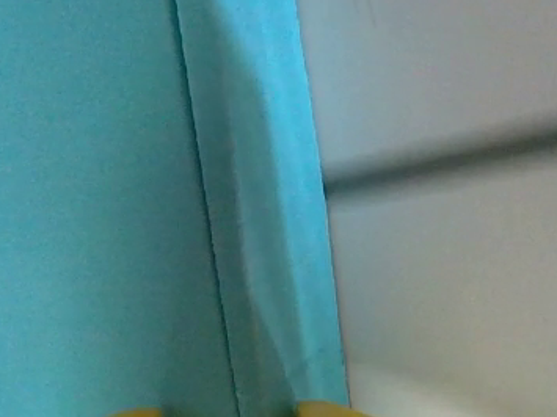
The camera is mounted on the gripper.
How far away does point (531, 206) sit from the point where this was shot? Reply in plain English.

9.1cm.

what depth is point (239, 10) at
Reply in plain English.

Maybe 8.3cm.

Tell me if point (444, 141) is nearer to the camera than 14cm.

Yes

